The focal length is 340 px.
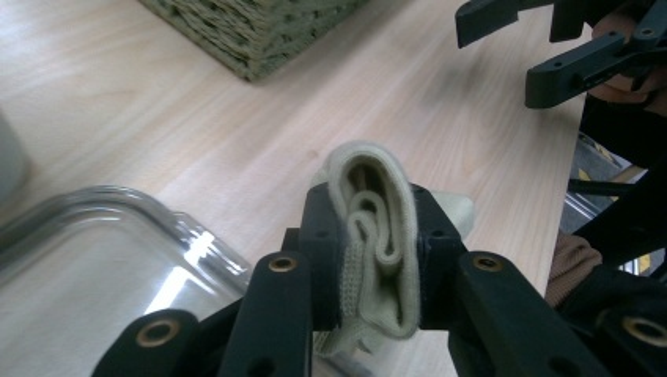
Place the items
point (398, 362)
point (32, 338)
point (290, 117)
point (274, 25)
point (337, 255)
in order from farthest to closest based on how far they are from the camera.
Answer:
point (290, 117), point (274, 25), point (398, 362), point (32, 338), point (337, 255)

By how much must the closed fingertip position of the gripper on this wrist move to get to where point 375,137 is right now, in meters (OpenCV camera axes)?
(0.015, -0.038, 0.090)

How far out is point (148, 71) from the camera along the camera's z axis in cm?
17.4

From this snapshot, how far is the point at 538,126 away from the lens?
26.6cm

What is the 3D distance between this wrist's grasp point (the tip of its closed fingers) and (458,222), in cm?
5.2

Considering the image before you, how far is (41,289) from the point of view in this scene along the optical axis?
11.8 cm

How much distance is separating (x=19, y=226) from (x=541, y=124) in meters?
0.32

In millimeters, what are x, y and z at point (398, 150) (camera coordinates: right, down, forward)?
(39, -23, 205)

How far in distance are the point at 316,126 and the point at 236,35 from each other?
0.204 feet

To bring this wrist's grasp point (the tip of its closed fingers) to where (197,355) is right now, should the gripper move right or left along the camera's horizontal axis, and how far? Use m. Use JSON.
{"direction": "left", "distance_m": 0.033}

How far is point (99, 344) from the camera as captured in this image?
11.6 cm

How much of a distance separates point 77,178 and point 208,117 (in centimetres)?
6.3

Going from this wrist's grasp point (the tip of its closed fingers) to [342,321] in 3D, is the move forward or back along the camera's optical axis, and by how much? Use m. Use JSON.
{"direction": "back", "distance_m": 0.034}

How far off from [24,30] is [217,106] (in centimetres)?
9.4

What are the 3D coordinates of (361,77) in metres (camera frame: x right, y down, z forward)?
(0.018, -0.073, 0.224)

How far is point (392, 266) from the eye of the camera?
0.267 feet

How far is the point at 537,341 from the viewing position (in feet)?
0.16

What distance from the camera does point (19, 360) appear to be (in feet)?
0.35

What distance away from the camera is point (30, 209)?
128 mm

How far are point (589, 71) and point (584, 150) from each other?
159.5 cm

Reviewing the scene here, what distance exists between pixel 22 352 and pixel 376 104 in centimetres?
19.8

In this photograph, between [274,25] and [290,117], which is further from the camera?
[290,117]

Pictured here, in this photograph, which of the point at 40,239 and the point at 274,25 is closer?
the point at 40,239

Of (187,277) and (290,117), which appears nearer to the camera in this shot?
(187,277)

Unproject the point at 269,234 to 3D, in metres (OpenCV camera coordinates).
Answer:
(-0.029, 0.021, 0.155)

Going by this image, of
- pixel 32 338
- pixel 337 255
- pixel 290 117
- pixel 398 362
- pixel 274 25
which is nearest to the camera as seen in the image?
pixel 337 255

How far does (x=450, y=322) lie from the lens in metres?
0.08
